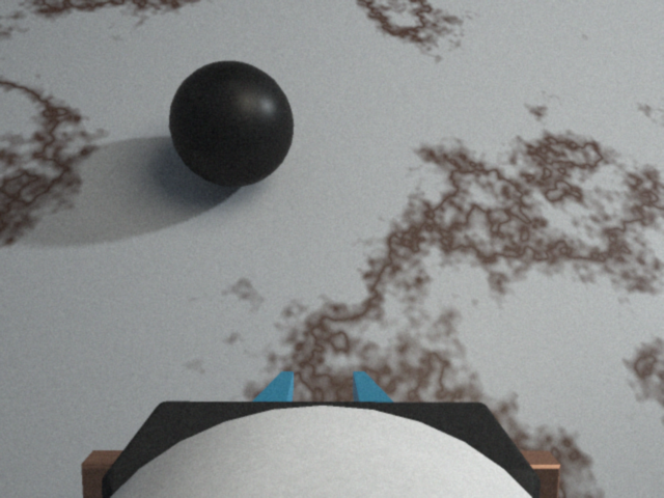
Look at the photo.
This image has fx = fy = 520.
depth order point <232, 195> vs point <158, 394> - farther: Point <232, 195>
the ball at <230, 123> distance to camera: 213 millimeters
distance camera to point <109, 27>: 304 millimeters
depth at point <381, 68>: 310 millimeters
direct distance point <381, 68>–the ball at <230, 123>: 133 millimeters
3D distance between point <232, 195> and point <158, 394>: 100 millimeters
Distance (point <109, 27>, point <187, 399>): 226 millimeters
